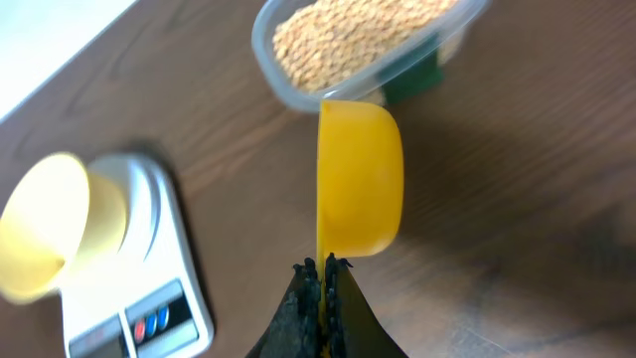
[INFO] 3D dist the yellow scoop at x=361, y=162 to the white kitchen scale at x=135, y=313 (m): 0.278
